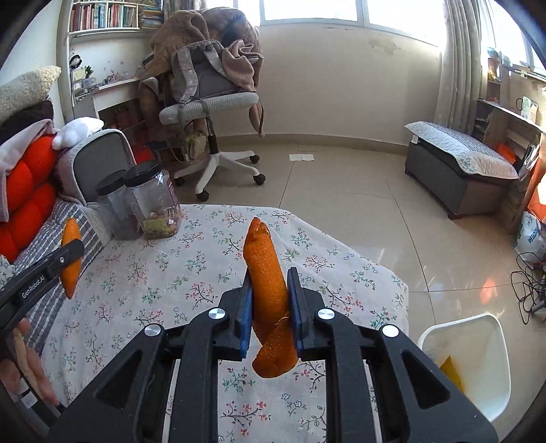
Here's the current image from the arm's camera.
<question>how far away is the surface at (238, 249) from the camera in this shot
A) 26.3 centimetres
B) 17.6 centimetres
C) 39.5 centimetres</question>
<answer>C</answer>
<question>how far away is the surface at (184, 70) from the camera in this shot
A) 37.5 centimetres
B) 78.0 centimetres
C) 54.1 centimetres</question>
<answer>B</answer>
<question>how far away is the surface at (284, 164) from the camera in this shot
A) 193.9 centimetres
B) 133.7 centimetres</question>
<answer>B</answer>
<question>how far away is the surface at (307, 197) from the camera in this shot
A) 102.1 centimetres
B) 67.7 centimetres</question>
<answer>A</answer>
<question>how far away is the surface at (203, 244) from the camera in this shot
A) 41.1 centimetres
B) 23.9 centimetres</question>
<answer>A</answer>
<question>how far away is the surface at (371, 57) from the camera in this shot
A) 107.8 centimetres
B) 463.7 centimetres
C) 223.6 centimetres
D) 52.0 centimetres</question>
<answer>A</answer>
